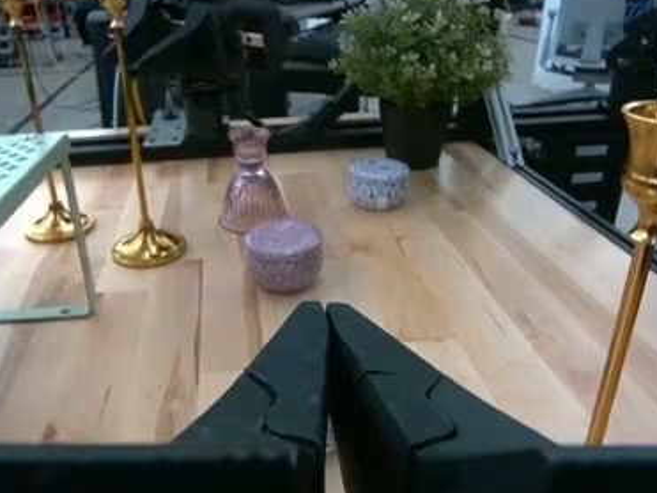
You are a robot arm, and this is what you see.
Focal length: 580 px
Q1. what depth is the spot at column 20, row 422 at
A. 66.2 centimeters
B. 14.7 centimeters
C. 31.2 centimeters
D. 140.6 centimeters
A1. C

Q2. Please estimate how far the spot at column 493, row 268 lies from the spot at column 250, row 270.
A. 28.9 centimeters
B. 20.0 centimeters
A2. B

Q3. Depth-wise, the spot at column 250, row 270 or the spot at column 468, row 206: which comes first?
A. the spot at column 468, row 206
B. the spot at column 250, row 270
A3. B

